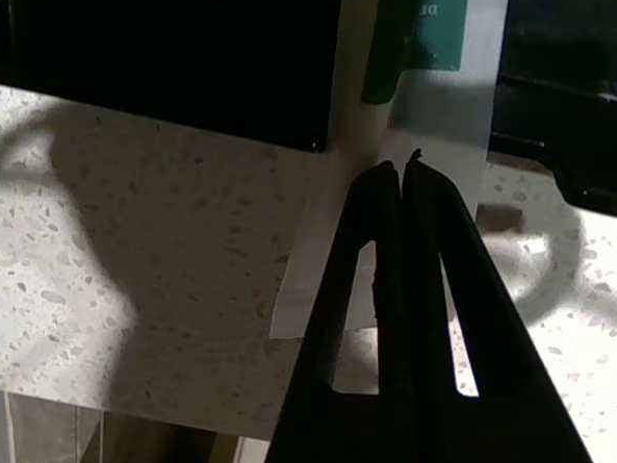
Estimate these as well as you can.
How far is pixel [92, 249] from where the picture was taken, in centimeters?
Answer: About 19.5cm from the camera.
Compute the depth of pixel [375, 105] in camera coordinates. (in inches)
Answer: I'd estimate 4.8in.
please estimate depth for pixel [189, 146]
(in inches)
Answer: Estimated at 6.9in.
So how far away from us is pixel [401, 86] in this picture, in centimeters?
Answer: Pixel [401, 86] sits about 12.3cm away.
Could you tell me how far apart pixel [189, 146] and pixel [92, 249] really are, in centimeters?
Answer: Around 4.6cm.
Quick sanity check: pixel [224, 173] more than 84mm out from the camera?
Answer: yes
